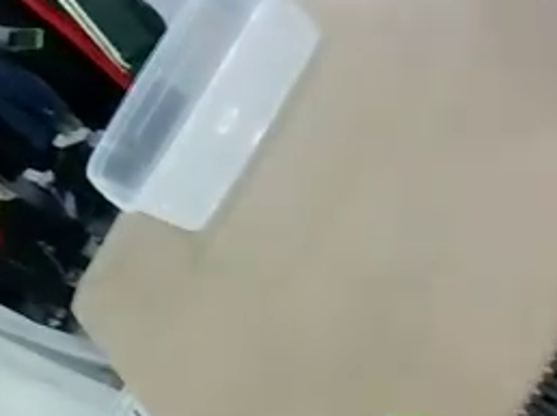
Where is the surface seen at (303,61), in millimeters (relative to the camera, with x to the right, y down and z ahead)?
(32, -174, 919)

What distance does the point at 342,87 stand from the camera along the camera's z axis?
0.850m

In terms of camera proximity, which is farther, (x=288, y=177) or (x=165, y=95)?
(x=165, y=95)

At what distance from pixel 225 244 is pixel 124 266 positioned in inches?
8.28

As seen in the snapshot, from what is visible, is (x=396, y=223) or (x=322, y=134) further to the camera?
(x=322, y=134)

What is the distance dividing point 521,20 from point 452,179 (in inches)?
6.60

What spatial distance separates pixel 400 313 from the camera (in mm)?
629

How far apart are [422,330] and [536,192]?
0.457ft

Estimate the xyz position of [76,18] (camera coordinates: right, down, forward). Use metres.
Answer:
(-0.492, -0.476, 1.850)

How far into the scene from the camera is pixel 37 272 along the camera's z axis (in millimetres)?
2401

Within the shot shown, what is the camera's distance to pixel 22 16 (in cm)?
186.6

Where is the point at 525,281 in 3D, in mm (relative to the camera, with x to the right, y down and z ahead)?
(182, 52, 551)

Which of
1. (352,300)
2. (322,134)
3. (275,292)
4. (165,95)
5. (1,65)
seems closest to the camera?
(352,300)

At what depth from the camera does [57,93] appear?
1.975 meters

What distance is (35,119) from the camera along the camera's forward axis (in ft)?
6.485

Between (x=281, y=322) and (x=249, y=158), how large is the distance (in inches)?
9.87

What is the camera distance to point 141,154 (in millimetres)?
992

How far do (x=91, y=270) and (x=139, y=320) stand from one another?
191 millimetres

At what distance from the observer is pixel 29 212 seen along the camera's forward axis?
2160 mm

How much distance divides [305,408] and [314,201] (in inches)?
8.86

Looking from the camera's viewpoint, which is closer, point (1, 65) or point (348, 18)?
point (348, 18)

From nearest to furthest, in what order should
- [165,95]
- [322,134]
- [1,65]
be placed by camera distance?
1. [322,134]
2. [165,95]
3. [1,65]

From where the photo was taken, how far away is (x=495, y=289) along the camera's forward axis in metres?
0.569
